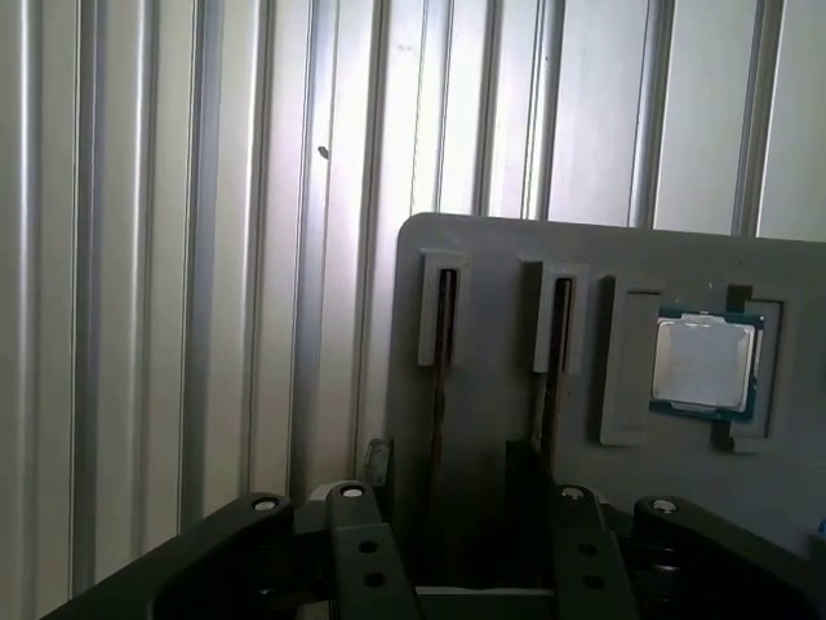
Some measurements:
Measure the width of the processor chip from the image.
Answer:
1.3 inches
How far off is the processor chip from whoever took this picture?
Answer:
6.8 inches
